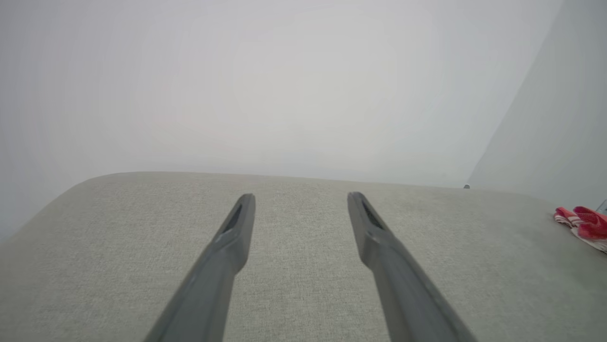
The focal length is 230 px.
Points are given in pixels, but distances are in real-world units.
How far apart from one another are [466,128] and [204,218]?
747 millimetres

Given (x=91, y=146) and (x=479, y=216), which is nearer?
(x=479, y=216)

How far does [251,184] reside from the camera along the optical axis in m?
0.404

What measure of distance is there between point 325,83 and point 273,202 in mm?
325

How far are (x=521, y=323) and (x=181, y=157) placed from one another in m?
0.645

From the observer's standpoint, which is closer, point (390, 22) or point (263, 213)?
point (263, 213)

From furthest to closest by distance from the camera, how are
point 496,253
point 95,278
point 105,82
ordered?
point 105,82 > point 496,253 > point 95,278

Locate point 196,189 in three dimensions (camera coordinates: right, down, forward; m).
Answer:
(-0.175, 0.042, 0.379)

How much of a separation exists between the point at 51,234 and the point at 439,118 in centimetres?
82.2

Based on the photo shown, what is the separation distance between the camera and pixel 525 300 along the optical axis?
0.810 feet

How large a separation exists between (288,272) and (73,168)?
59.9 cm

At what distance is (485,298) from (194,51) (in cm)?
60.5

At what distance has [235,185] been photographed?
0.398 metres

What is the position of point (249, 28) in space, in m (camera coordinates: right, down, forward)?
(-0.108, -0.273, 0.462)

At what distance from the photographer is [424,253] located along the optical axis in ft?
0.952

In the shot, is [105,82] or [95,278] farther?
[105,82]

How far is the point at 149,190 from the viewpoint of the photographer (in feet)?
1.200

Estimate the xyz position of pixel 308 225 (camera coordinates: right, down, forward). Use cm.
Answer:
(0.8, 8.4, 31.8)

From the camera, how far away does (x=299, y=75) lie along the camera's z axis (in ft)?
1.723

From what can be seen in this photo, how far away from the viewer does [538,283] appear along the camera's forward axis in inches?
10.53

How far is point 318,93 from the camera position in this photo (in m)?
0.552

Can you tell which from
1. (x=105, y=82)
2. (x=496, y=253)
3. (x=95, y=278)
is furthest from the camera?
(x=105, y=82)

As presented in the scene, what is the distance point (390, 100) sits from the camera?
59.4 cm
